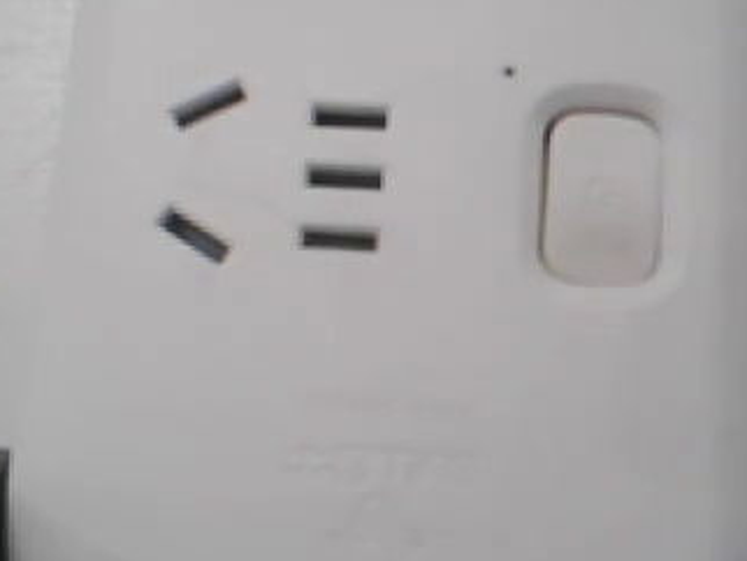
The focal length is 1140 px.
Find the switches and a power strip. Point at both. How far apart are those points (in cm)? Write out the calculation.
Switches: at (599, 195), depth ≈ 11.0 cm
Power strip: at (381, 443), depth ≈ 10.3 cm
Offset across the image ≈ 3.1 cm
Depth offset = 11.0 − 10.3 = 0.7 cm
Distance = √(offset across the image² + depth offset²) = √(3.1² + 0.7²) = 3.2 cm
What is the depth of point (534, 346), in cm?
10.5
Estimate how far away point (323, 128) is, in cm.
11.1
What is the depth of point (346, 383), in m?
0.104
